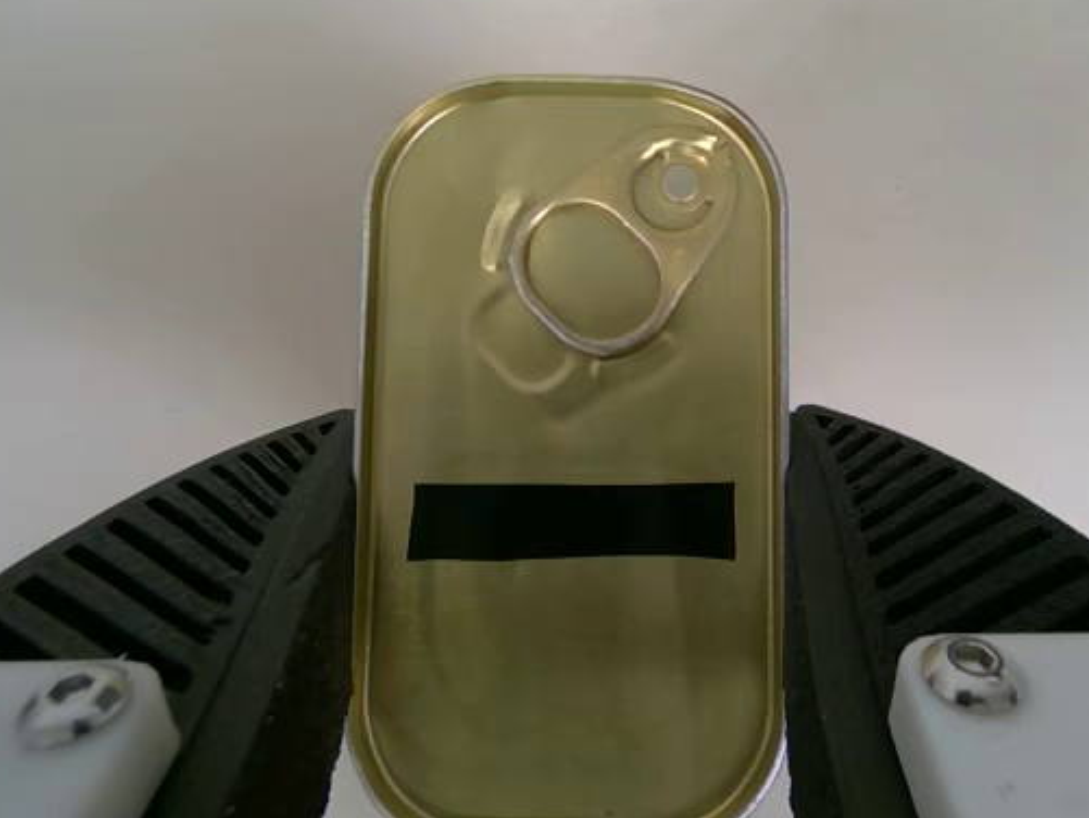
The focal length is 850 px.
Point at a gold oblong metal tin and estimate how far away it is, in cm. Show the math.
Pixel: (579, 705)
Edges: (356, 465), (780, 471)
Size in pixels = √((780 − 356)² + (471 − 465)²) = 424 px
Physical size ≈ 5.7 cm
Depth = focal length × physical size ÷ size in pixels = 850 × 5.7 ÷ 424 = 11.4 cm
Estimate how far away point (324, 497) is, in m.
0.10
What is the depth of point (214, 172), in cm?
22.6
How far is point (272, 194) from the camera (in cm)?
22.9
